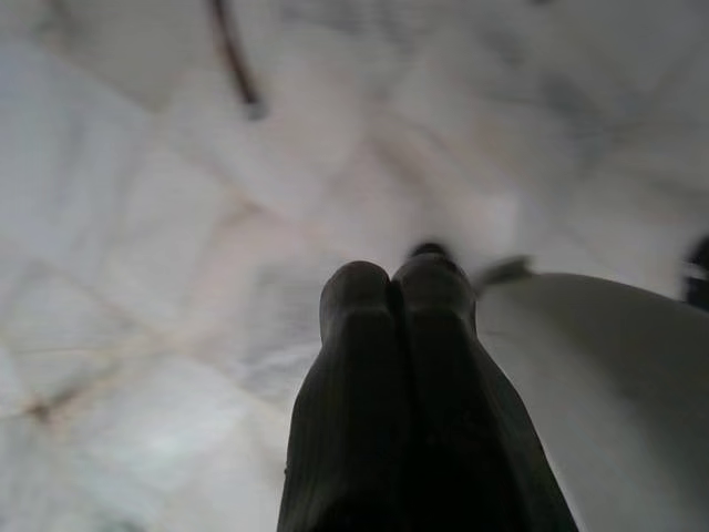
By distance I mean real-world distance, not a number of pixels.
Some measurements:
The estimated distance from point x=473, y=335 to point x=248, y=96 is 23 inches.
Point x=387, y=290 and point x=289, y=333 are 22 inches apart.
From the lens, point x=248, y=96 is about 23 inches away.
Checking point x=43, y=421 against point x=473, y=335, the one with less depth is point x=473, y=335.
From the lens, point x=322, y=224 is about 24 inches away.
